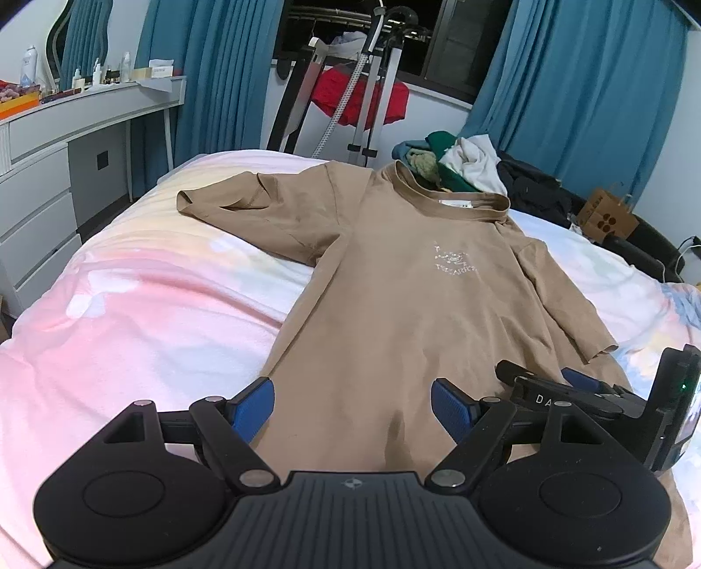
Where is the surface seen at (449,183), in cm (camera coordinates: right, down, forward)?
(37.9, -51.4, 125.3)

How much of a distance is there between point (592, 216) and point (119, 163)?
2.857 metres

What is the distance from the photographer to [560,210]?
1250mm

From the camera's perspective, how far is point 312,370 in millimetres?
233

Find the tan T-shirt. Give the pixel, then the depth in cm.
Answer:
(394,315), 30.9 cm

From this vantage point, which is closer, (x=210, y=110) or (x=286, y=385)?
(x=286, y=385)

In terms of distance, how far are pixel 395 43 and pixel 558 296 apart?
3.385ft

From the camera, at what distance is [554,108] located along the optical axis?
1.337m

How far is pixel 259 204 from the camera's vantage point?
15.59 inches

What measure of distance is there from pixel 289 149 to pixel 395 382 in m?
1.327

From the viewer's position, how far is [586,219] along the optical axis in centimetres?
151.3

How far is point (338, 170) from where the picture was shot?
1.530ft

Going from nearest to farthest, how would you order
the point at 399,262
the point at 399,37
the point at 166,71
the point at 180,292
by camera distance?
1. the point at 180,292
2. the point at 399,262
3. the point at 399,37
4. the point at 166,71

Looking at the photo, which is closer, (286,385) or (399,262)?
(286,385)

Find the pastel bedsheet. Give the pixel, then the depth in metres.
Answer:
(145, 307), 0.232 metres

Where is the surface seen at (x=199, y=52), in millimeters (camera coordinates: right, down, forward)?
(-879, -1409, 1226)

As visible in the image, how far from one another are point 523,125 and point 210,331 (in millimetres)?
1875

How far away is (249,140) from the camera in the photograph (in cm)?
159.8

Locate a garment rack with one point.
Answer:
(364,83)

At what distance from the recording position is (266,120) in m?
1.600
